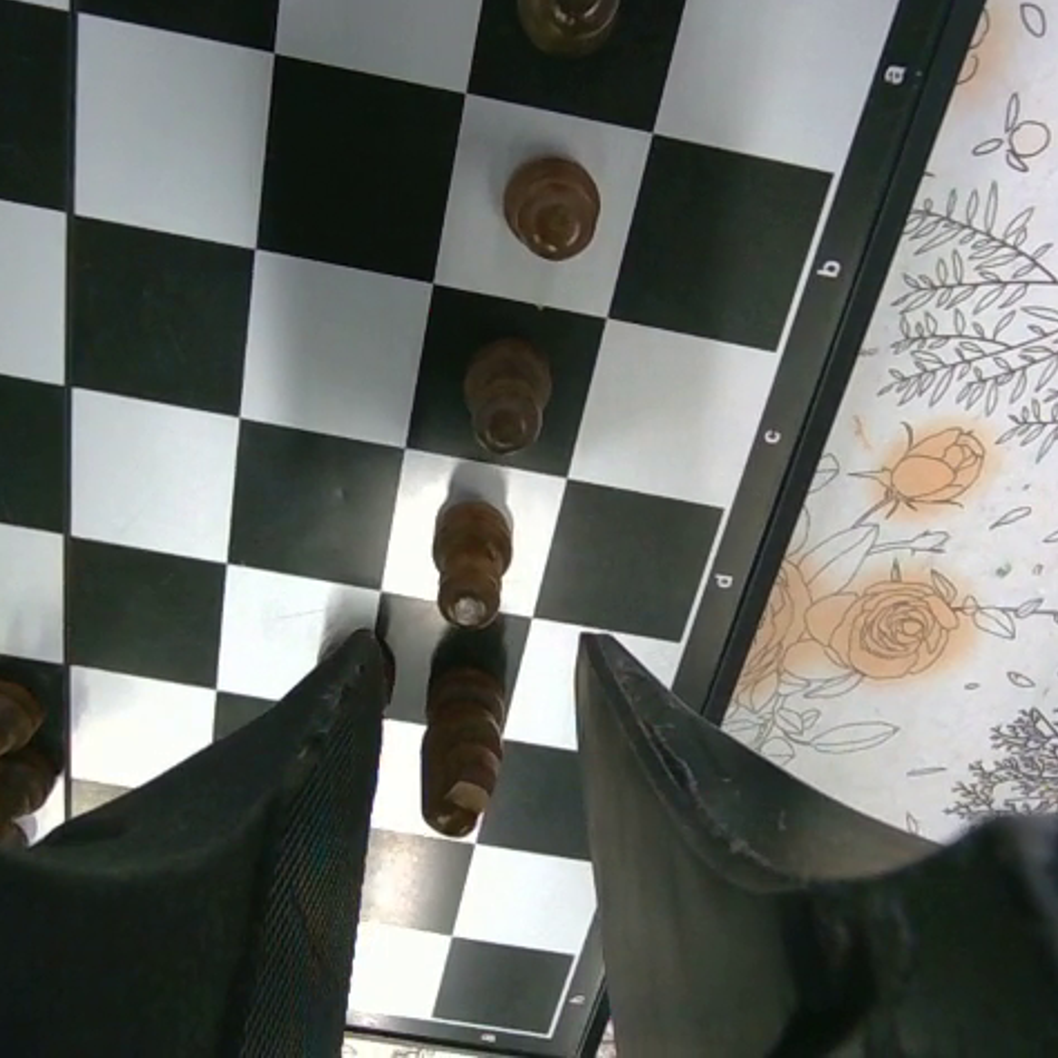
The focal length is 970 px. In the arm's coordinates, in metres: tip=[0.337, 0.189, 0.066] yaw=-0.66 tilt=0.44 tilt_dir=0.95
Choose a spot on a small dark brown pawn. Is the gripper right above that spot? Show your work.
Small dark brown pawn: at (474, 527)
Where the gripper would land: (484, 588)
Gap right in the picture ≈ -0.002 m
Gap up in the picture ≈ 0.004 m
Picture right, in the arm's axes = (cos(yaw), sin(yaw)) = (cos(-0.66), sin(-0.66)) = (0.790, -0.613)
Picture up, in the arm's axes = (-sin(yaw), cos(yaw)) = (0.613, 0.790)
Move = gap right * picture right + gap up * picture up = -0.002 * (0.790, -0.613) + 0.004 * (0.613, 0.790) = (0.001, 0.004) m
New position = tip + move = (0.337, 0.189) + (0.001, 0.004) = (0.338, 0.193) m
Distance to move = sqrt(0.001^2 + 0.004^2) = 0.004 m
Lined up (within 0.02 m)? 0.004 < 0.02, so yes
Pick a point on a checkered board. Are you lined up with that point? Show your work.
Checkered board: at (72, 271)
Where the gripper would land: (484, 588)
Gap right in the picture ≈ -0.073 m
Gap up in the picture ≈ 0.051 m
Picture right, in the arm's axes = (cos(yaw), sin(yaw)) = (cos(-0.66), sin(-0.66)) = (0.790, -0.613)
Picture up, in the arm's axes = (-sin(yaw), cos(yaw)) = (0.613, 0.790)
Move = gap right * picture right + gap up * picture up = -0.073 * (0.790, -0.613) + 0.051 * (0.613, 0.790) = (-0.026, 0.085) m
New position = tip + move = (0.337, 0.189) + (-0.026, 0.085) = (0.311, 0.274) m
Distance to move = sqrt((-0.026)^2 + 0.085^2) = 0.089 m
Lined up (within 0.02 m)? 0.089 >= 0.02, so no
